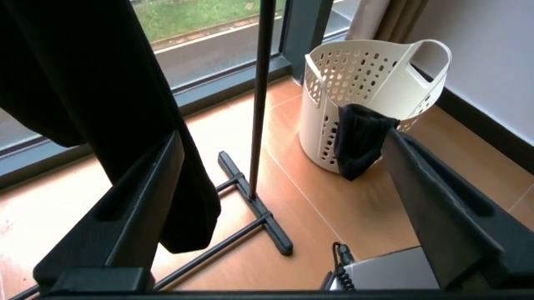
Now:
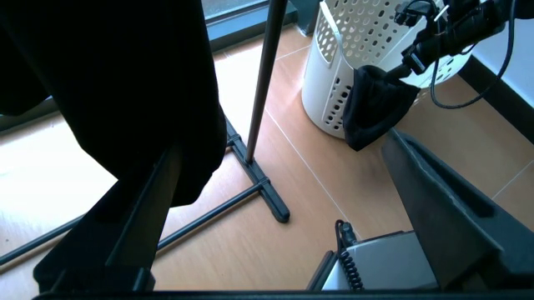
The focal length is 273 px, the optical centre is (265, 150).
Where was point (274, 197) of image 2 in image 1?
[277, 230]
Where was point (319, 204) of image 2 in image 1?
[321, 235]
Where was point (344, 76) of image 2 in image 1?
[331, 113]
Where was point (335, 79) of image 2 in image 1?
[324, 117]
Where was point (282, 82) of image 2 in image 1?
[281, 126]
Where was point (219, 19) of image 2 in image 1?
[222, 75]
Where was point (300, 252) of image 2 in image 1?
[305, 282]
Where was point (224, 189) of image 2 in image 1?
[229, 225]
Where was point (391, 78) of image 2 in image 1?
[373, 113]
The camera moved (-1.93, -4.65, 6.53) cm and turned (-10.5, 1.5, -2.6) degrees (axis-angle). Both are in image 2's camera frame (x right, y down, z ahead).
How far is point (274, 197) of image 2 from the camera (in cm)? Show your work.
Match in image 1: (277, 230)
Lens distortion: small
Corrected for the turn = (277, 230) rotated by (10.5, -1.5, 2.6) degrees = (267, 178)
Disparity in y = 178 − 197 = -19 px
Pixels from centre = 178 − 150 = 28 px
Depth = (focal length × move down − pixels from centre × move ahead) / disparity = (273 × (-4.65) − 28 × 6.53) / (-19) = (-1269.45 − 182.84) / (-19) = -1452.29 / (-19) = 76.4 cm
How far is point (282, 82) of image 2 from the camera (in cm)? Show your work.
Match in image 1: (281, 126)
Lens distortion: small
Corrected for the turn = (281, 126) rotated by (10.5, -1.5, 2.6) degrees = (277, 75)
Disparity in y = 75 − 82 = -7 px, too small to triangulate
Estimated depth ≈ 108.7 cm
